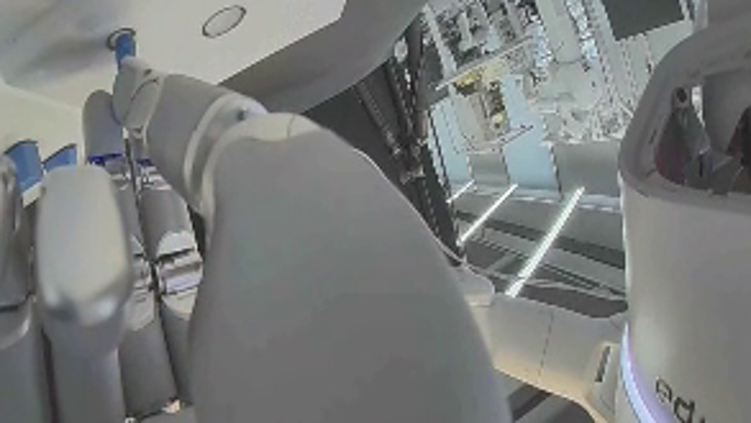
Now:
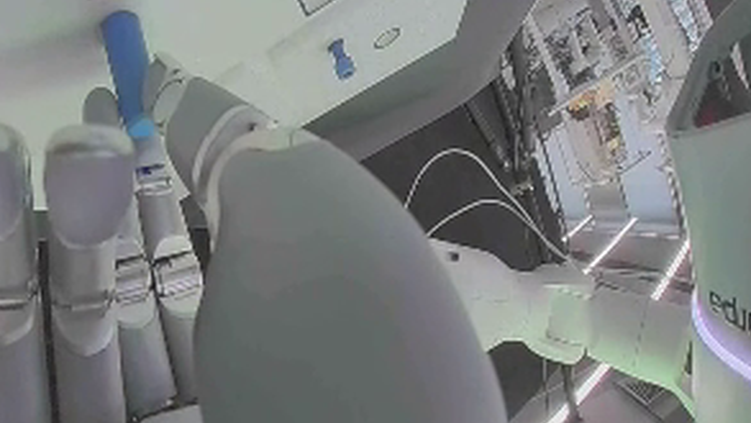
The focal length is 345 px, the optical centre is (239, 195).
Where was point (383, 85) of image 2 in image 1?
[239, 78]
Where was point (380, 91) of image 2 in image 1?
[237, 84]
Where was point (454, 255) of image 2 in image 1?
hidden
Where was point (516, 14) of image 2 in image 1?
out of view
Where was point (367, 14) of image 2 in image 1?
out of view
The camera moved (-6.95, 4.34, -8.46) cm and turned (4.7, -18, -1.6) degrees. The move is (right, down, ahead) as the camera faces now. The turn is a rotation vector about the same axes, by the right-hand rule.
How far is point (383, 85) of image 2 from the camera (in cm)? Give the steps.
Same point in image 1: (239, 78)
Lens distortion: too large to triangulate
Depth by eye ≈ 35.2 cm
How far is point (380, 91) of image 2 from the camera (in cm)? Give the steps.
Same point in image 1: (237, 84)
Lens distortion: too large to triangulate
Depth by eye ≈ 36.4 cm
